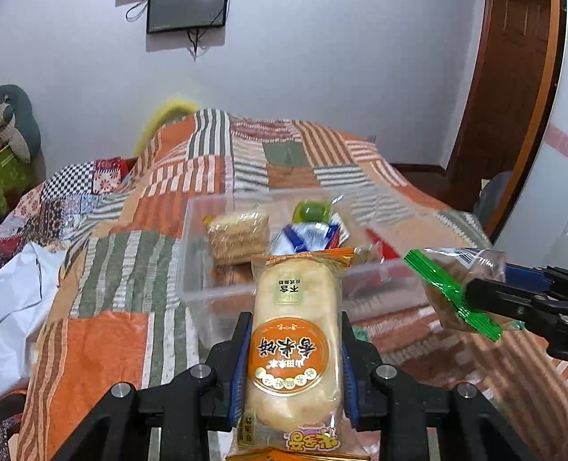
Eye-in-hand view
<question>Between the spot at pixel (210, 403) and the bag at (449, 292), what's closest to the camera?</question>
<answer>the spot at pixel (210, 403)</answer>
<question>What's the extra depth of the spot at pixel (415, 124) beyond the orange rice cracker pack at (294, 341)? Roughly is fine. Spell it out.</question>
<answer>one thousand seven hundred thirty-eight millimetres</answer>
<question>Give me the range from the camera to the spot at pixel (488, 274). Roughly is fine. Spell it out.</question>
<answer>one hundred thirty-four millimetres</answer>
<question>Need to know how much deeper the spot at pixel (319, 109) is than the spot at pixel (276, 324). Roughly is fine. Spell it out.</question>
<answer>one thousand four hundred seventy-five millimetres</answer>
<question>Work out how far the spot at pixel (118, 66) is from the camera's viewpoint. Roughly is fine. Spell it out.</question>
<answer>one thousand thirty-four millimetres</answer>
